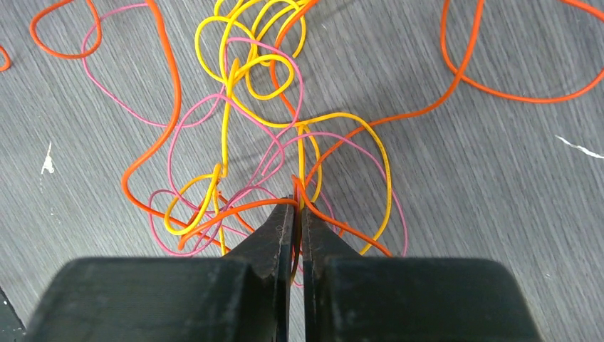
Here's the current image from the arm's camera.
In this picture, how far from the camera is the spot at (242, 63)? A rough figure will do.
16 cm

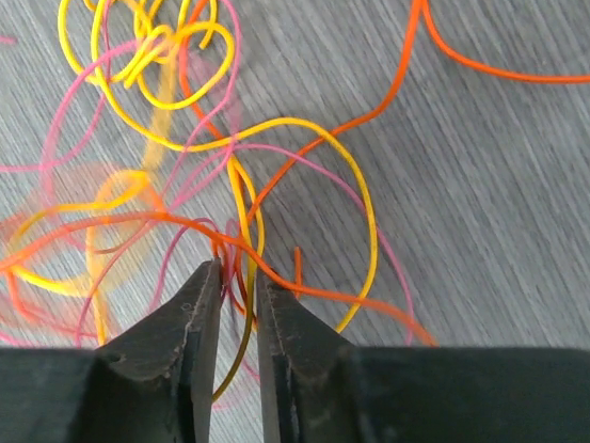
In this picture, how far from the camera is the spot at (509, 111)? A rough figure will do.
14 cm

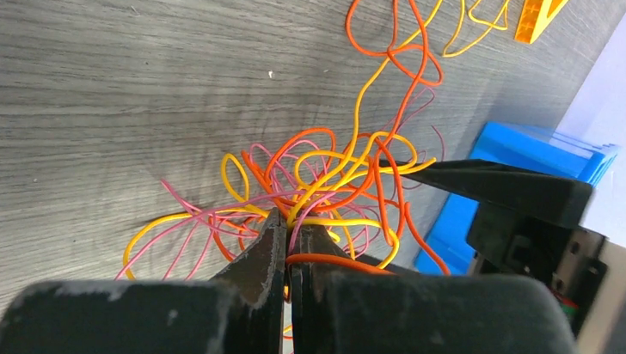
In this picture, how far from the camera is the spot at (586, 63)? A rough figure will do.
66 cm

